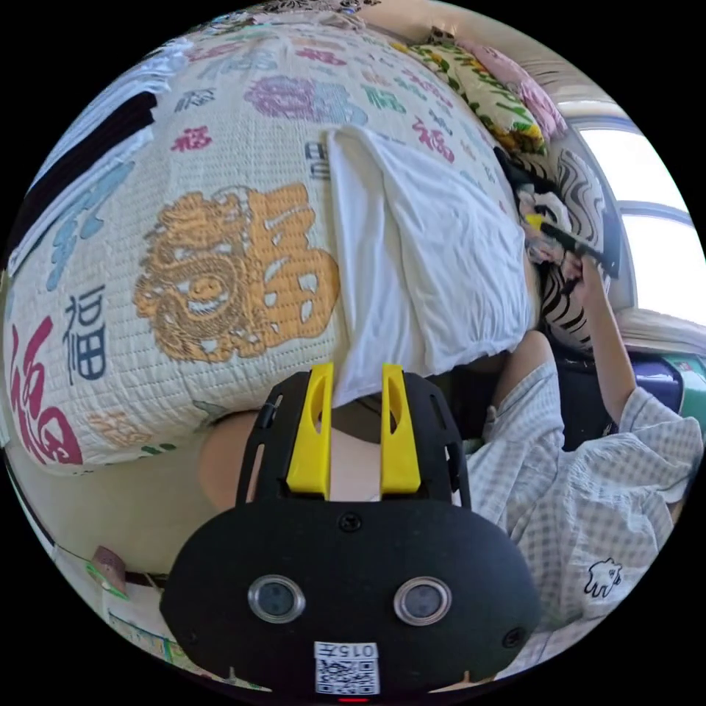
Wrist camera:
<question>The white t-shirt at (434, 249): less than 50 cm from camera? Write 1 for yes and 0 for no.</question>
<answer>1</answer>
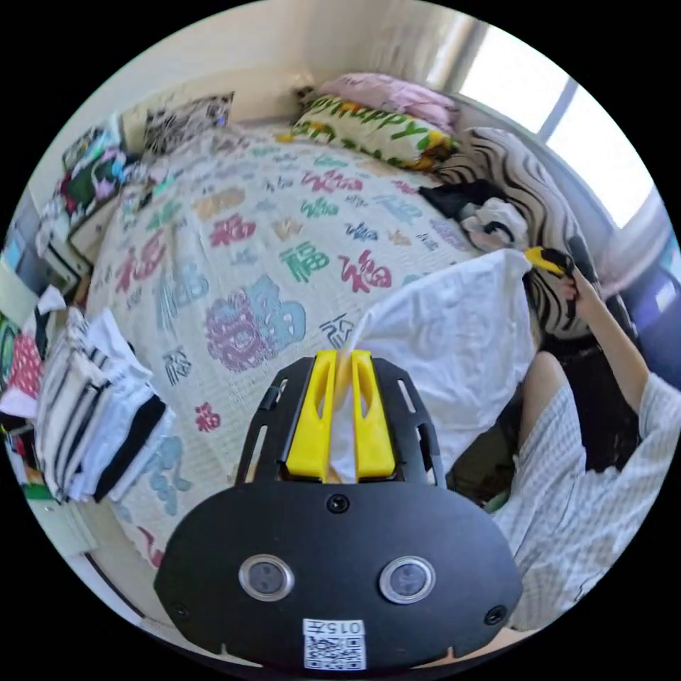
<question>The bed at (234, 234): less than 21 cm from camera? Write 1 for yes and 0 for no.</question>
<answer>0</answer>
